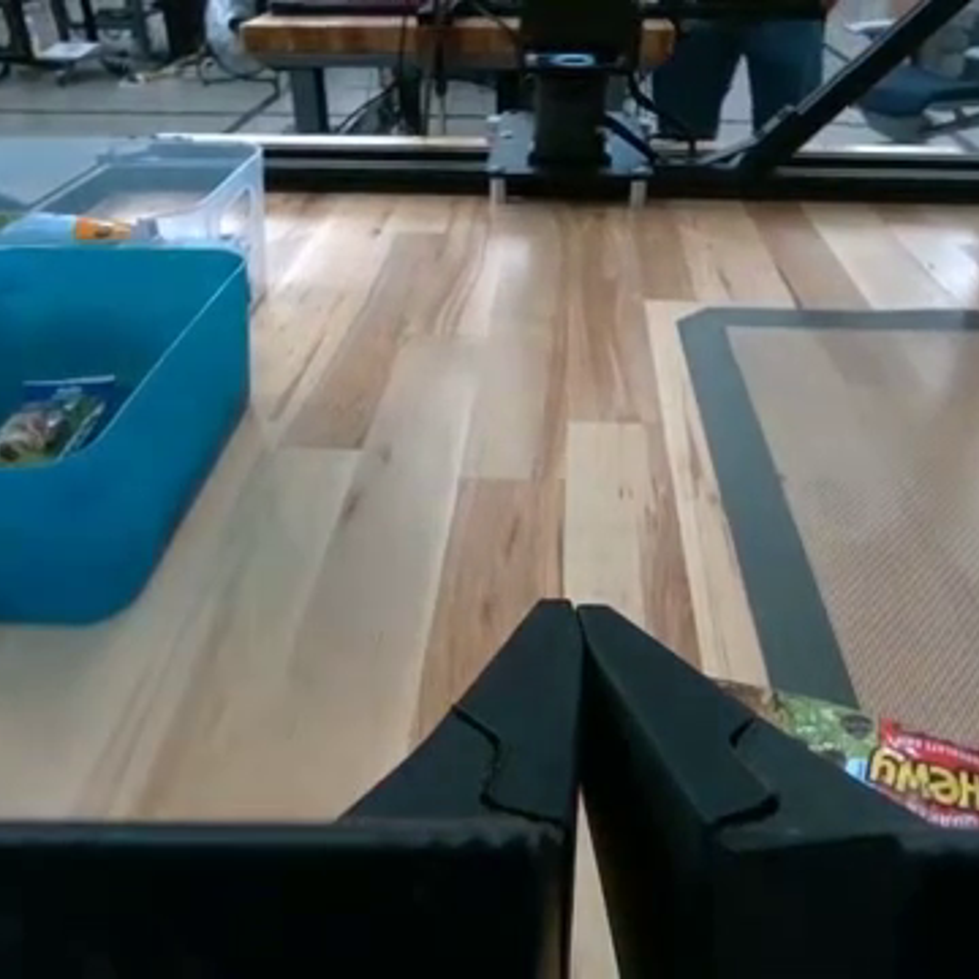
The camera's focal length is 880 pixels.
Query: How far off is the blue bin at pixel (39, 422) from whoever took this picture? Reply in plain English.
Result: I'd say 38.5 centimetres.
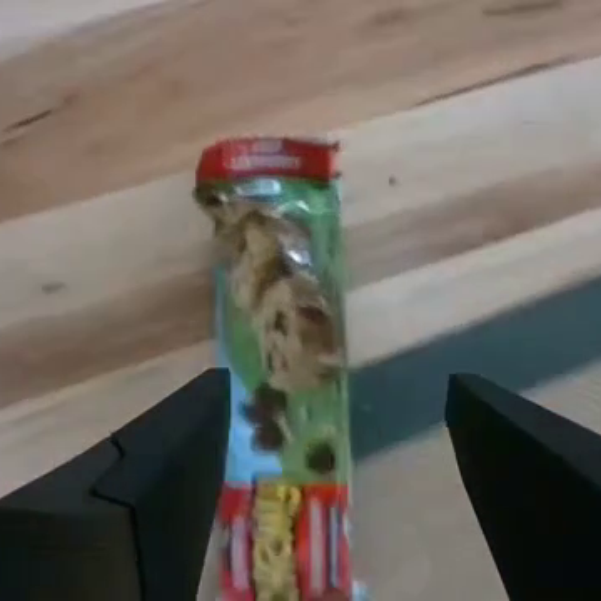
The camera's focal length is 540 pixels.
Query: How far off is the shiny green-and-red wrapper at pixel (282, 376) from whoever took this picture? Reply in plain English.
Result: I'd say 14.6 centimetres.
